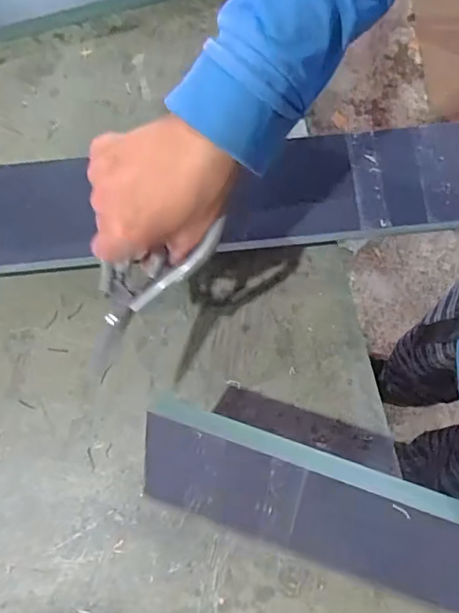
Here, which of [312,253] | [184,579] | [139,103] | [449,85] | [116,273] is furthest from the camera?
[449,85]

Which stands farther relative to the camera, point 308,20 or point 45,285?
point 45,285

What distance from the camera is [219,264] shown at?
1.498 ft

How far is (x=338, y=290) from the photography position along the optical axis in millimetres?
435

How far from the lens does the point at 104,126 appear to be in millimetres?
511

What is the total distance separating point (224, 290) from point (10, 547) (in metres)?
0.259

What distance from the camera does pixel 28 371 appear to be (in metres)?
0.463

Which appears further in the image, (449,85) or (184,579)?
(449,85)

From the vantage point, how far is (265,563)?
0.392 m

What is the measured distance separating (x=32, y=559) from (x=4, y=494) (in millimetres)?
56

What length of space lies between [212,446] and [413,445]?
822 mm

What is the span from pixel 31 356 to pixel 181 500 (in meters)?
0.185

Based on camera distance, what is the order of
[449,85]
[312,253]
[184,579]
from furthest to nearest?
[449,85]
[312,253]
[184,579]

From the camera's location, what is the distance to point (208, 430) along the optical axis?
0.333m

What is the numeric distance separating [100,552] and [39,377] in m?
0.148

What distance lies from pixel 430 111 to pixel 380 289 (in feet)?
1.886

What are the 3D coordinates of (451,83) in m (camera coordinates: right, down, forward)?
(0.650, -0.646, 1.426)

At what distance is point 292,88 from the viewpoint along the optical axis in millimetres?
305

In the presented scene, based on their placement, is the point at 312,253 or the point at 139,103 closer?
the point at 312,253

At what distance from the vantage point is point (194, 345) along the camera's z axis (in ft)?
1.469

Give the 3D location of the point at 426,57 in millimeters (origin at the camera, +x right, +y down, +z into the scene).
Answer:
(575, -720, 1430)

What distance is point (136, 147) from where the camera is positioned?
323 mm

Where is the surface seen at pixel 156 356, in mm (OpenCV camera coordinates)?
(-57, 42, 451)
